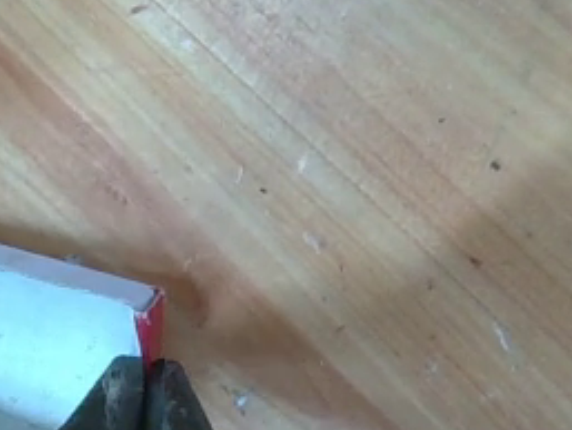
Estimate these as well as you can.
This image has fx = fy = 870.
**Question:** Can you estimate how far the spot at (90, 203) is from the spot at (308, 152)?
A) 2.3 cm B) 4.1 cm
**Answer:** B

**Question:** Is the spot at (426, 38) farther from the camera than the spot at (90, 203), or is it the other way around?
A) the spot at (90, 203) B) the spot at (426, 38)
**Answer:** A

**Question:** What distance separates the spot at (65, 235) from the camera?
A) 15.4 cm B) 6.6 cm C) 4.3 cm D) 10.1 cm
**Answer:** A

